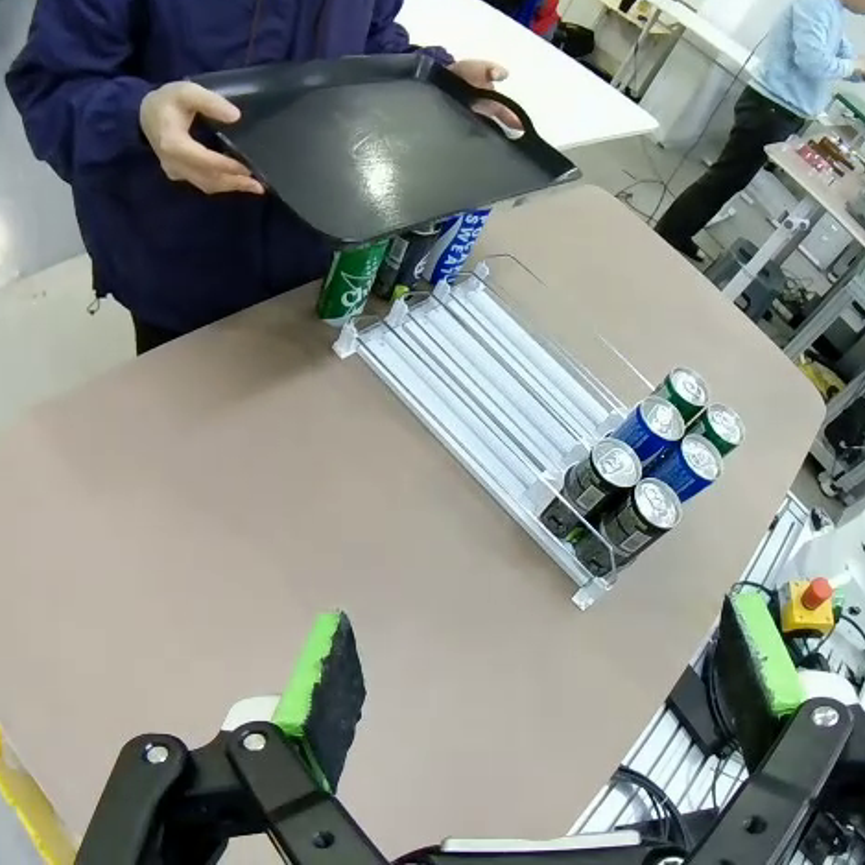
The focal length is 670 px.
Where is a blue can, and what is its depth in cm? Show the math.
Position in the image: (655, 426)
Edges: (634, 449), (672, 406)
Apparent size = √((672 − 634)² + (449 − 406)²) = 57 px
True size ≈ 5.7 cm
Depth = focal length × true size ÷ apparent size = 670 × 5.7 ÷ 57 = 67.0 cm
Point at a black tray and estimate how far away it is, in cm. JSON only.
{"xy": [371, 144], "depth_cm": 59.6}
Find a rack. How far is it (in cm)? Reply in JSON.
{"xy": [519, 412], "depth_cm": 74.9}
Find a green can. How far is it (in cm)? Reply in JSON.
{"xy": [720, 423], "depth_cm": 66.4}
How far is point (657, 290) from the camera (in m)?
1.04
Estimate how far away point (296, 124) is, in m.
0.56
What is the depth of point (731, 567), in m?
0.76
